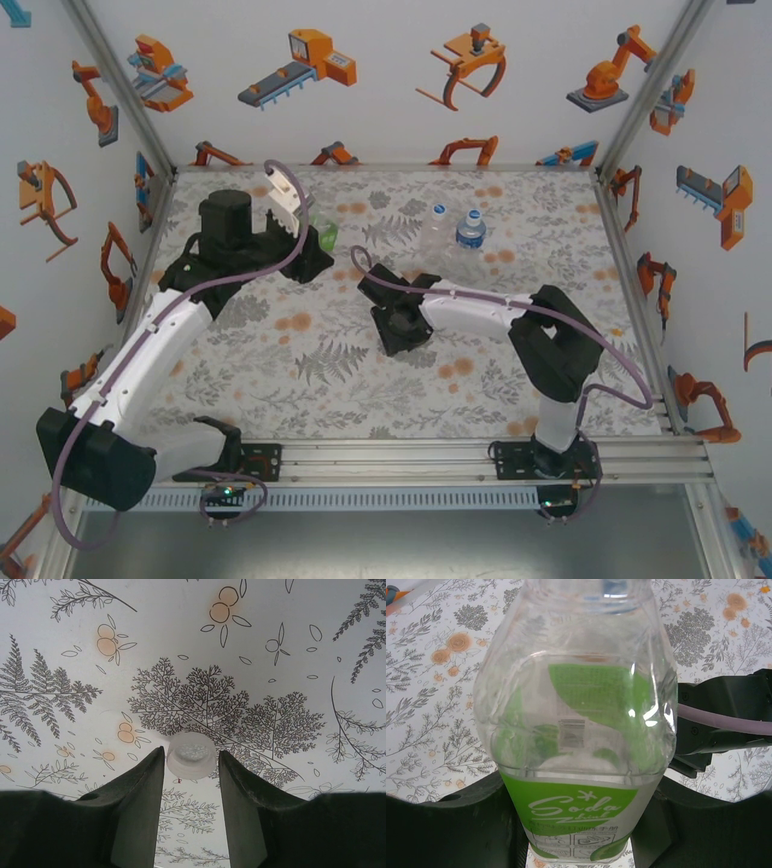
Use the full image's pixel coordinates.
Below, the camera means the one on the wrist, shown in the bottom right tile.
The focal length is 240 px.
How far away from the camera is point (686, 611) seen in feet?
1.64

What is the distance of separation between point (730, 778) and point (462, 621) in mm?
565

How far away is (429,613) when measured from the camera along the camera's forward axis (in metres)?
0.44

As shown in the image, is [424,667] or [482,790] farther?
[424,667]

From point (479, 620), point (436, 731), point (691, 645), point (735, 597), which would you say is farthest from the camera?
point (735, 597)

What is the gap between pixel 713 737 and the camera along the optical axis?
0.550 ft

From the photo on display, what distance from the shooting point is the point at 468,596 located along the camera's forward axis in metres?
0.46

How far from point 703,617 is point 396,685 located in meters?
0.61

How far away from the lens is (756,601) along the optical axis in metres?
0.53

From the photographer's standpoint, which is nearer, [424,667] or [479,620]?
[424,667]

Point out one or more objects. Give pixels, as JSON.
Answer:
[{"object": "green-labelled bottle", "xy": [579, 730]}]

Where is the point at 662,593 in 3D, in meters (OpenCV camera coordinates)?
(0.186, -0.283, 0.506)

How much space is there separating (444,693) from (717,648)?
532 mm

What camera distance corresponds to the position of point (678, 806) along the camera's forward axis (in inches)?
2.37

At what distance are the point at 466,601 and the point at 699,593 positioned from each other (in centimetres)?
49.0

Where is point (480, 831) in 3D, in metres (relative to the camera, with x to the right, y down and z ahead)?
(-0.028, 0.031, 0.067)

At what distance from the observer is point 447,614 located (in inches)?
17.38

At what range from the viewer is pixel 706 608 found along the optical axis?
1.663 ft
